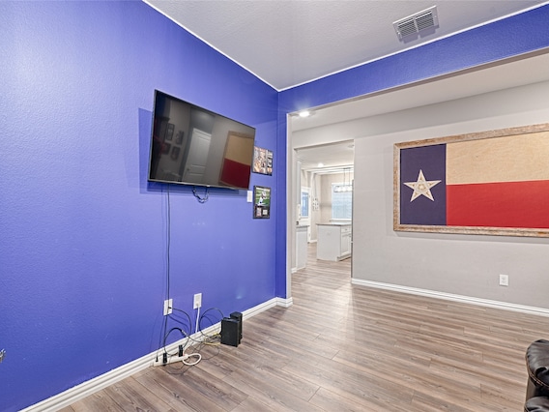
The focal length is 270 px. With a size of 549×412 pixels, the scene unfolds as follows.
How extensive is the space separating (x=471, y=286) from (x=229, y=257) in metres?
3.20

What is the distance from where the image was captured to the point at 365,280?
4.34m

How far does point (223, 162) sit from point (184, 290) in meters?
1.19

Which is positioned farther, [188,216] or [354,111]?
[354,111]

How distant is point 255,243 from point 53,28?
238 cm

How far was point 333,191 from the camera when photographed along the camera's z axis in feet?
32.1

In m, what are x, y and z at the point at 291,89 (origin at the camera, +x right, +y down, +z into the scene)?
(0.21, -1.46, 3.35)

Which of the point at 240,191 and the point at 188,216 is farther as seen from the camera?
the point at 240,191

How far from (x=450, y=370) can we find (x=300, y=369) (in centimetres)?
114

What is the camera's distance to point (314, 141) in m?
4.97

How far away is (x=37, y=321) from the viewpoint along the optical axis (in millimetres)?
1488

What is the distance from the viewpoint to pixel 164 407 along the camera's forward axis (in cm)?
161

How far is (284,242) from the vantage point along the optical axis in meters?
3.39

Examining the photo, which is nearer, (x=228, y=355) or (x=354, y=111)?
(x=228, y=355)

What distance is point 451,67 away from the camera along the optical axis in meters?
2.34

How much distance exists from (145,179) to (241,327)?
1515 mm

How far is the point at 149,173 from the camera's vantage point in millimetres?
1934

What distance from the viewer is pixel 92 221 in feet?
5.60

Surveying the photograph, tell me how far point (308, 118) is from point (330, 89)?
1.44 meters

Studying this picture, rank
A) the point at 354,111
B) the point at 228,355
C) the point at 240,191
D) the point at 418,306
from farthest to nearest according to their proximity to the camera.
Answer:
1. the point at 354,111
2. the point at 418,306
3. the point at 240,191
4. the point at 228,355

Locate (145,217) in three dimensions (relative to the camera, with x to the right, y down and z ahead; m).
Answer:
(-0.98, 0.08, 2.00)

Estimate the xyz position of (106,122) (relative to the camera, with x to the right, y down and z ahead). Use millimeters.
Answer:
(-1130, -562, 1773)

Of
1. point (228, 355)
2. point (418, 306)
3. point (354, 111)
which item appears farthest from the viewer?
point (354, 111)
